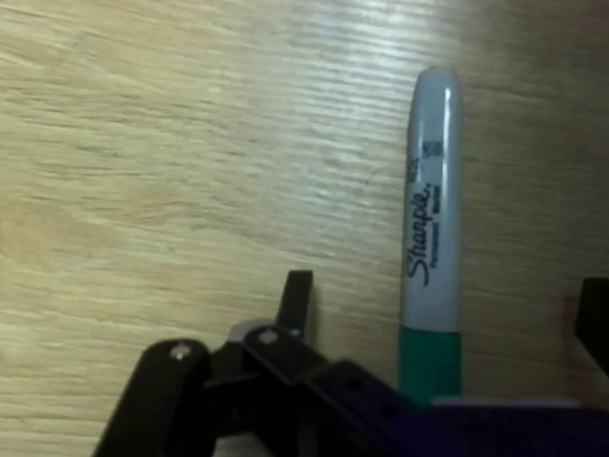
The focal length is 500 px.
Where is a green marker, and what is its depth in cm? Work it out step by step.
Location: (430, 343)
Endpoints: (403, 235), (460, 236)
Apparent size = sqrt((460 - 403)^2 + (236 - 235)^2) = 57 px
Real size ≈ 1.8 cm
Distance = focal length * real size / apparent size = 500 * 1.8 / 57 = 15.8 cm
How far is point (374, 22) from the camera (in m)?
0.18
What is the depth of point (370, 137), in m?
0.18
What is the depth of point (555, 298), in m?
0.17
